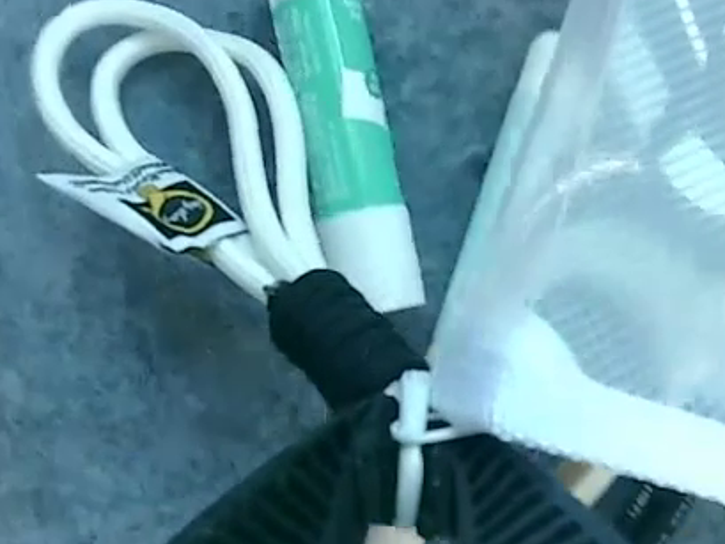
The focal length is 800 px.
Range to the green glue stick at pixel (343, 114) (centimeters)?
I'd say 17.2 centimeters.
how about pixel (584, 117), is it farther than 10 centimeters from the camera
yes
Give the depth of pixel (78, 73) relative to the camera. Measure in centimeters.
19.9 centimeters, roughly.
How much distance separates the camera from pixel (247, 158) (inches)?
Estimated at 6.6 inches.
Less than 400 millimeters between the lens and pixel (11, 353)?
yes
